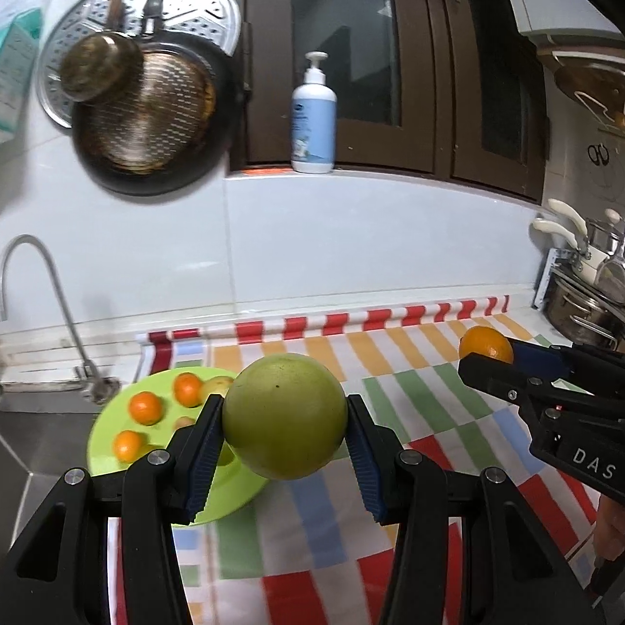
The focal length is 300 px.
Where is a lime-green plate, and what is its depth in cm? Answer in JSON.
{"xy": [234, 484], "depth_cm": 24.5}
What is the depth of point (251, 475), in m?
0.251
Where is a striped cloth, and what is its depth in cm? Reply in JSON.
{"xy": [305, 556], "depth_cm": 19.4}
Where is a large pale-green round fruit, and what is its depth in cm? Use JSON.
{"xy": [286, 405], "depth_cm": 9.6}
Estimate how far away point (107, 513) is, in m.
0.063
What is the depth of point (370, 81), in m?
0.355
